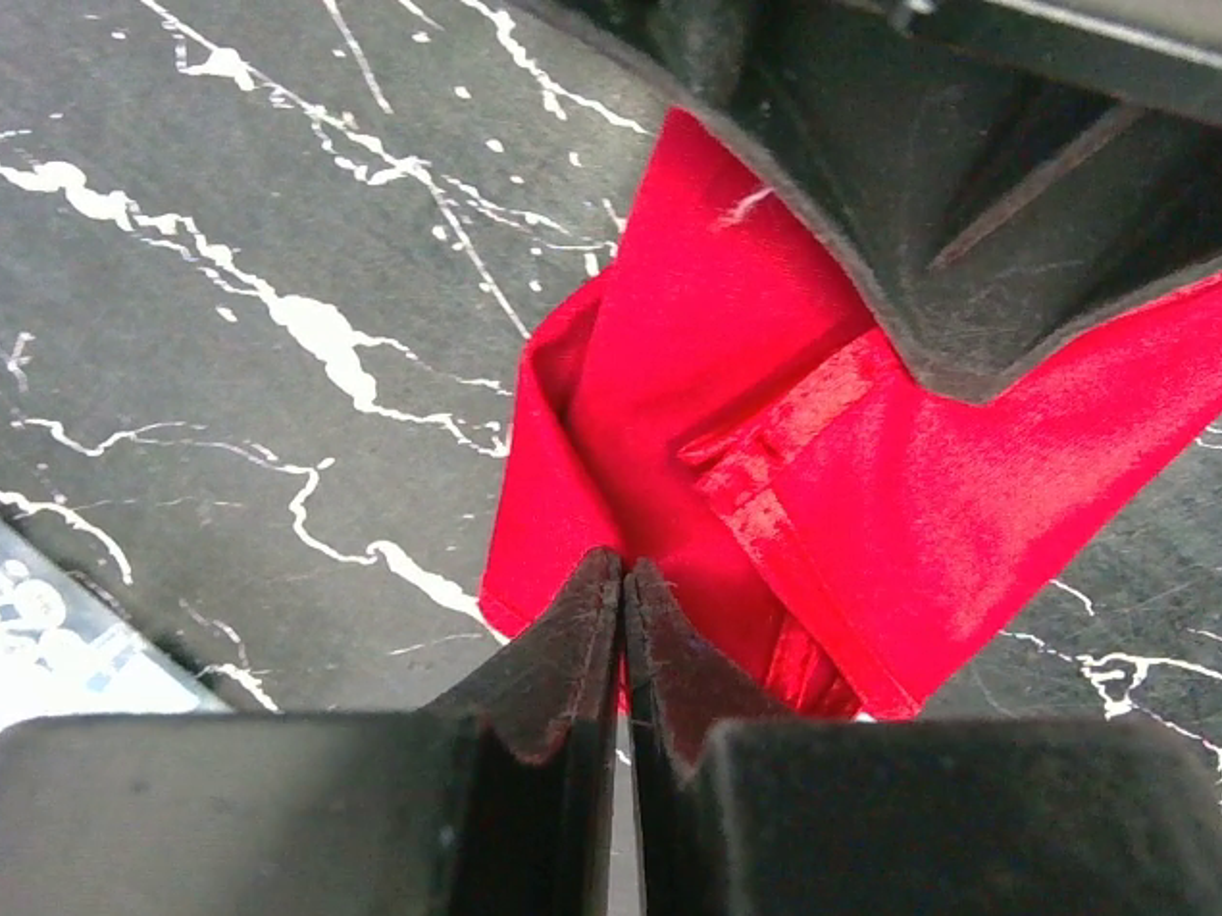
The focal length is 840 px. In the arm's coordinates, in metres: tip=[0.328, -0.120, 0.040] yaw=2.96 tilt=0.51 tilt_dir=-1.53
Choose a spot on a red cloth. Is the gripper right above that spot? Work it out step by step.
Red cloth: at (855, 510)
Spot straight below the gripper: (633, 523)
Error right in the picture: about 0.042 m
Error up in the picture: about 0.008 m
Picture right, in the arm's axes = (cos(yaw), sin(yaw)) = (cos(2.96), sin(2.96)) = (-0.984, 0.181)
Picture up, in the arm's axes = (-sin(yaw), cos(yaw)) = (-0.181, -0.984)
Move = error right * picture right + error up * picture up = 0.042 * (-0.984, 0.181) + 0.008 * (-0.181, -0.984) = (-0.043, 0.000) m
Target = tip + move = (0.328, -0.120) + (-0.043, 0.000) = (0.285, -0.120) m
Length of the move = sqrt((-0.043)^2 + 0.000^2) = 0.043 m
Lined up (within 0.02 m)? 0.043 >= 0.02, so no
